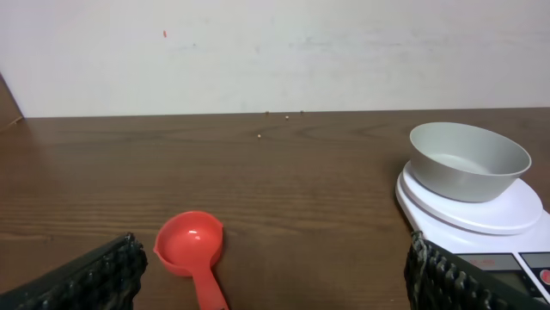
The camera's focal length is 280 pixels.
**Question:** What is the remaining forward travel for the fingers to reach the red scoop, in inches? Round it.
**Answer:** about 6 inches

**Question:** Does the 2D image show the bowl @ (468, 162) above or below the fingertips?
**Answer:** above

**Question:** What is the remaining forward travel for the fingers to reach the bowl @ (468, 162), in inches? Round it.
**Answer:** about 10 inches

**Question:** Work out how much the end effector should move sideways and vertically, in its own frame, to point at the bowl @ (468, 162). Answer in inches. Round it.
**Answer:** right: 10 inches, then down: 4 inches

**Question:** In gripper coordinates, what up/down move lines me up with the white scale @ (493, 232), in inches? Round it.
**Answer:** down: 5 inches

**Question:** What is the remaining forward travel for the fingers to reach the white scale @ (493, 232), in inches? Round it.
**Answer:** about 6 inches

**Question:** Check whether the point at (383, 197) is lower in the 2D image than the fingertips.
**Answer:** no

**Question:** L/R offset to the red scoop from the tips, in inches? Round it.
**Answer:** left: 4 inches

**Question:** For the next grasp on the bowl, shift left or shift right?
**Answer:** right

